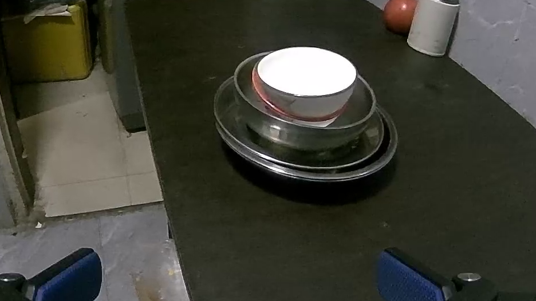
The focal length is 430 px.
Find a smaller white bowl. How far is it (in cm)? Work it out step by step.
Pixel: (306, 82)
Edges: (256, 66), (349, 97)
Span in pixels = √((349 - 256)² + (97 - 66)²) = 98 px
Actual span ≈ 8.6 cm
Depth = focal length · actual span / span in pixels = 430 · 8.6 / 98 = 37.7 cm
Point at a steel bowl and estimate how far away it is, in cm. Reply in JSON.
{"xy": [274, 128], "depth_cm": 34.7}
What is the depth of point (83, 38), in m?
1.78
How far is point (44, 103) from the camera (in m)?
1.73
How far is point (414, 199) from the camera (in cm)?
35.7
